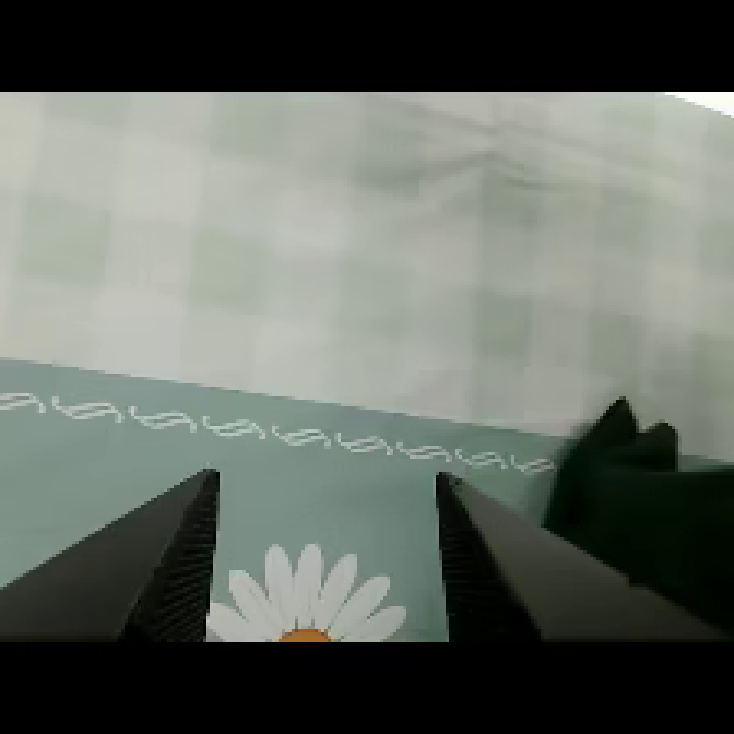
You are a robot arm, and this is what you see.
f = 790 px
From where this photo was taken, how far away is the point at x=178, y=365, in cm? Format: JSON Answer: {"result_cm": 38}
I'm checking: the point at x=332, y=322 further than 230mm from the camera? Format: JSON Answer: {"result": true}
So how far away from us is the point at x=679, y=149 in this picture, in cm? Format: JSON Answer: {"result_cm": 50}
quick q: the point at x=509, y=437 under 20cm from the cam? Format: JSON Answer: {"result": false}
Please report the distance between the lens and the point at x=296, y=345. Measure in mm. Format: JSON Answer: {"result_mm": 402}
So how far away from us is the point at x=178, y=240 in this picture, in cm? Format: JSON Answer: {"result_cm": 39}
